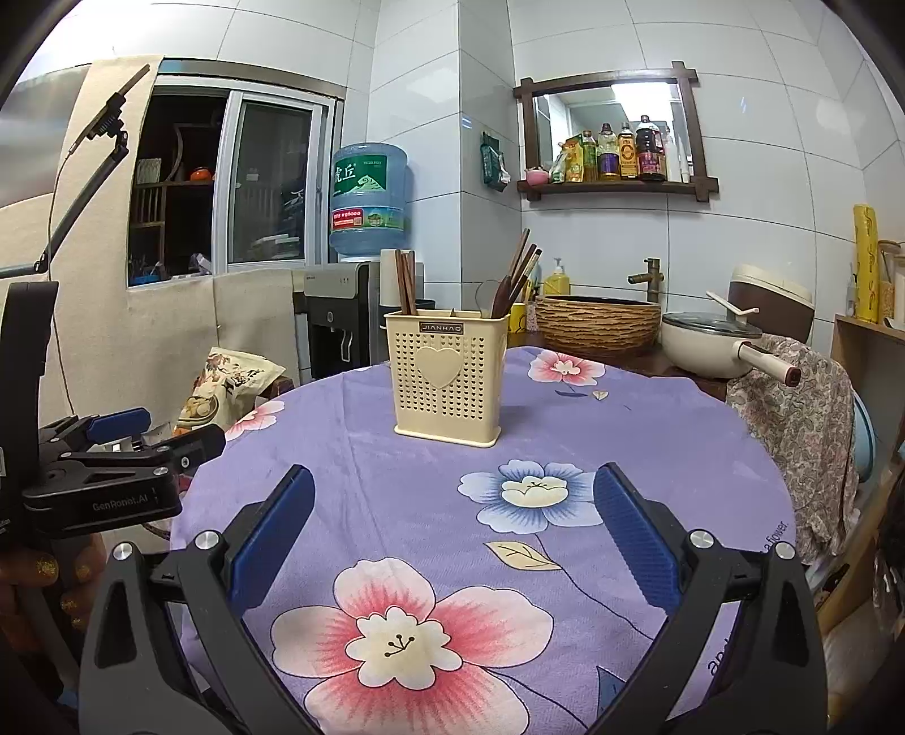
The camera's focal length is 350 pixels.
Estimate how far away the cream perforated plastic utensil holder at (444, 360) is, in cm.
42.7
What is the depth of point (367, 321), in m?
1.008
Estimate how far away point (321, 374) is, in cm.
121.2
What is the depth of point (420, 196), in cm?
110.6
